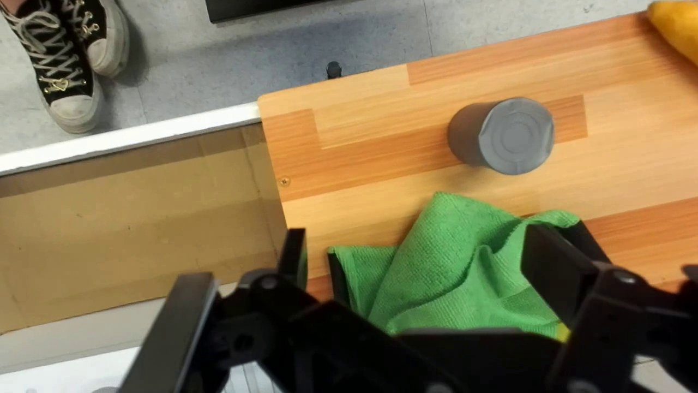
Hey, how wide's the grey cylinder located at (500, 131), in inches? It's about 1.7 in across.
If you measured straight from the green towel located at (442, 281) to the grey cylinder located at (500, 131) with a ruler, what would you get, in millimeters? Somewhere around 109 mm.
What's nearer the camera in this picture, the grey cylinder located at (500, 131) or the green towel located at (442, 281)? The grey cylinder is closer to the camera.
